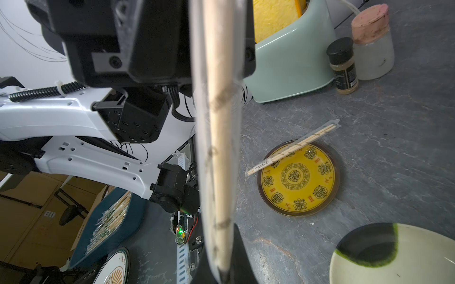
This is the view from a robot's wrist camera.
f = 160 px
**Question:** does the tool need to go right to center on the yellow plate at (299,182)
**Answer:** Yep.

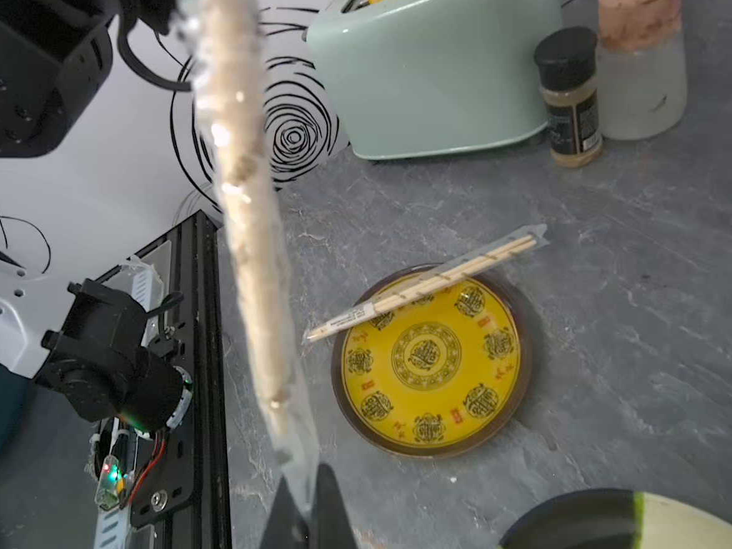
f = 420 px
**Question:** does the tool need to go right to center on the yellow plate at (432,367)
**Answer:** Yep.

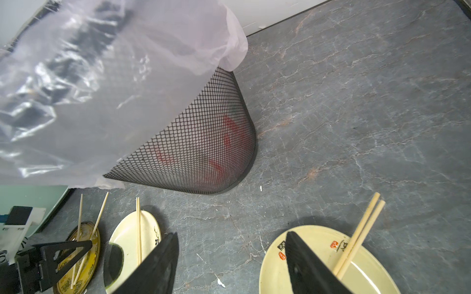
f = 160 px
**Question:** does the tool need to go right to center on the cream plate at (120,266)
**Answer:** Nope.

